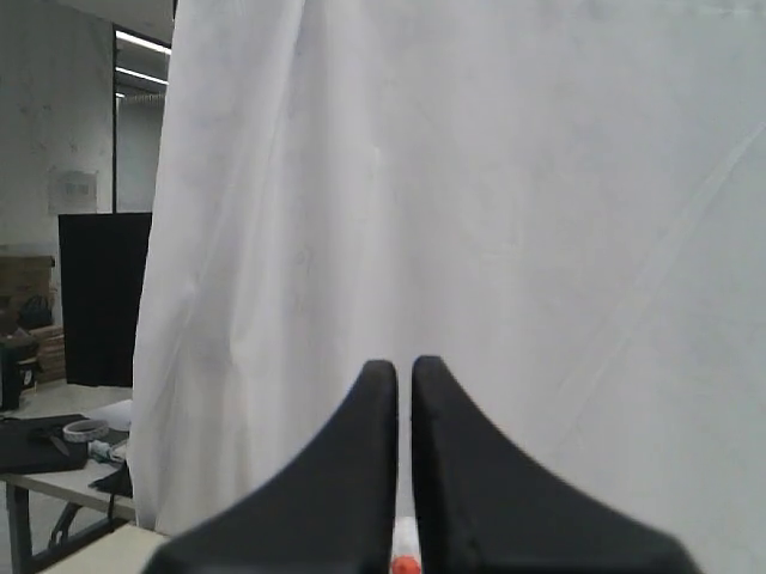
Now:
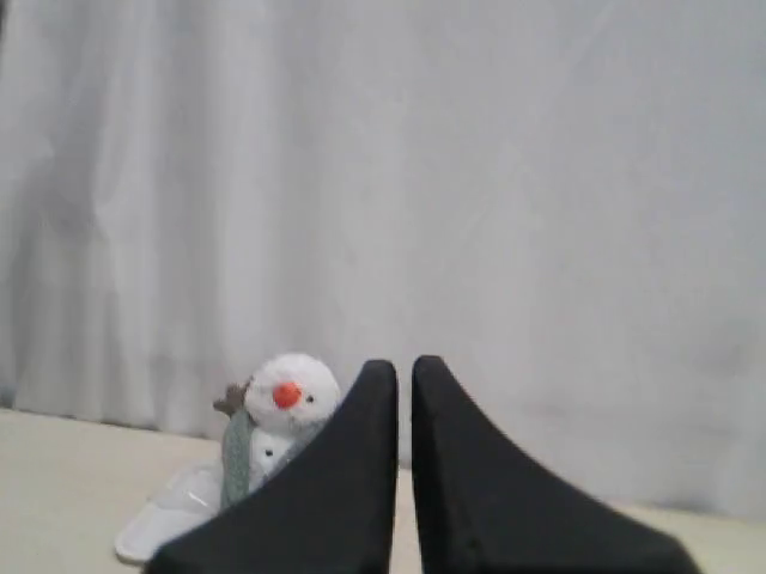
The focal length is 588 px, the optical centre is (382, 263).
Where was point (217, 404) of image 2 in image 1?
hidden
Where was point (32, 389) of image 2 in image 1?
[171, 510]
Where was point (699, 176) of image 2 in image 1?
out of view
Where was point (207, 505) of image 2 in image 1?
out of view
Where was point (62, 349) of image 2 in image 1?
[199, 475]
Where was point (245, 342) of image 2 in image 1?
hidden
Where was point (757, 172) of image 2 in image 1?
out of view
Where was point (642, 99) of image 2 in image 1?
out of view
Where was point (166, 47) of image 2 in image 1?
[296, 198]
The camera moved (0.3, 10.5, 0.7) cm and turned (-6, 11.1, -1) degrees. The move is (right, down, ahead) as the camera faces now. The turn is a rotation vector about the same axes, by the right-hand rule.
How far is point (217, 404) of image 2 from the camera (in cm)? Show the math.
Match in image 1: hidden, so can't triangulate
Depth by eye ≈ 76.0 cm
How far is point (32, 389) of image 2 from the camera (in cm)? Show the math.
Match in image 1: (171, 510)
Lens distortion: small
Without the rotation = (171, 510) rotated by (6, -11.1, 1) degrees = (38, 455)
Disparity in y = 455 − 389 = 66 px
Pixels from centre = 455 − 263 = 192 px
Depth = (focal length × move down − pixels from centre × move ahead) ÷ disparity = (588 × 10.5 − 192 × 0.7) ÷ 66 = (6174 − 134.4) ÷ 66 = 6039.6 ÷ 66 = 91.5 cm
